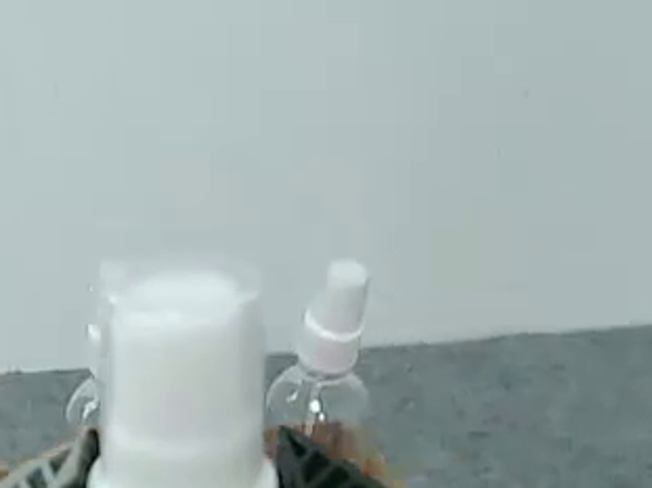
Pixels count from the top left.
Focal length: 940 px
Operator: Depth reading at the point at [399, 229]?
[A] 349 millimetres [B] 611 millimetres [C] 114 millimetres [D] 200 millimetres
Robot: [B]
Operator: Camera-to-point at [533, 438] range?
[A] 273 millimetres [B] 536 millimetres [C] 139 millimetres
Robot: [B]
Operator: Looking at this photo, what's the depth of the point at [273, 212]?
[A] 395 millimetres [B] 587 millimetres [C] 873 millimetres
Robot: [B]
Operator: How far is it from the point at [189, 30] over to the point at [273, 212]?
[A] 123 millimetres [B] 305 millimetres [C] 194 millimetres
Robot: [A]
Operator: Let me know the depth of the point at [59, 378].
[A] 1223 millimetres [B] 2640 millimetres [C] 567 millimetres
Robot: [C]
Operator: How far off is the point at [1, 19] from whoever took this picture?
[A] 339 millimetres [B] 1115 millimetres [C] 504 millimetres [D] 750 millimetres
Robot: [C]
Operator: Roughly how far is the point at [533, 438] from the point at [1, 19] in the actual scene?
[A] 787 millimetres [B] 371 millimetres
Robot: [B]
